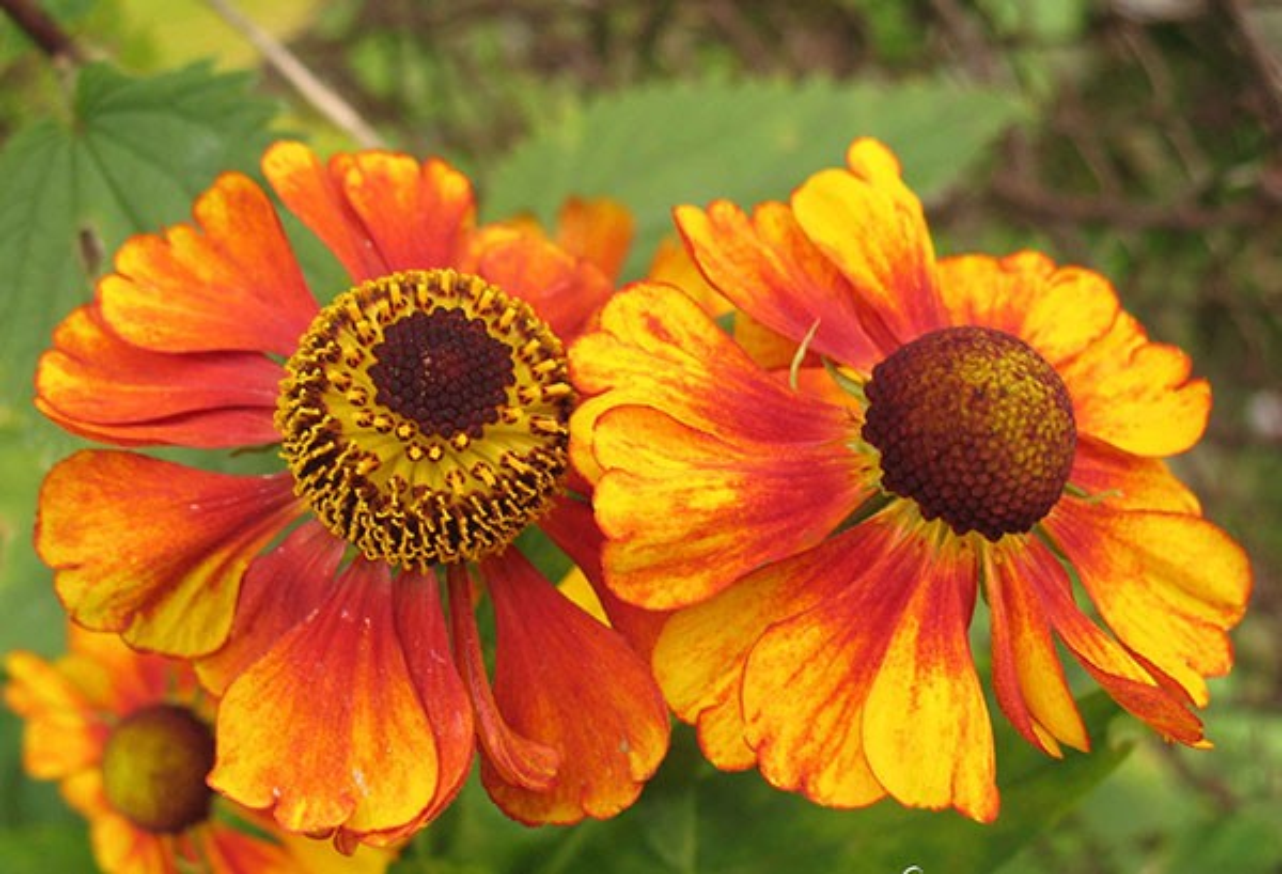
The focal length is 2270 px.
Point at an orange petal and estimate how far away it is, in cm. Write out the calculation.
Location: (877, 682)
Edges: (870, 802), (881, 518)
Size in pixels = sqrt((881 - 870)**2 + (802 - 518)**2) = 284 px
Physical size ~ 1.8 cm
Distance from the camera = focal length * physical size / size in pixels = 2270 * 1.8 / 284 = 14.4 cm
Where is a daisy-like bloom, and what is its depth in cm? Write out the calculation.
Location: (351, 496)
Edges: (223, 176), (518, 817)
Size in pixels = sqrt((518 - 223)**2 + (817 - 176)**2) = 706 px
Physical size ~ 4.8 cm
Distance from the camera = focal length * physical size / size in pixels = 2270 * 4.8 / 706 = 15.4 cm
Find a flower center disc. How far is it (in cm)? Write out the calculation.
Location: (426, 417)
Edges: (396, 563), (456, 274)
Size in pixels = sqrt((456 - 396)**2 + (563 - 274)**2) = 295 px
Physical size ~ 2.0 cm
Distance from the camera = focal length * physical size / size in pixels = 2270 * 2.0 / 295 = 15.4 cm
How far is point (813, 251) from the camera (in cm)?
16.6
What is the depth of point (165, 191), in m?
0.192
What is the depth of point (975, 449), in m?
0.149
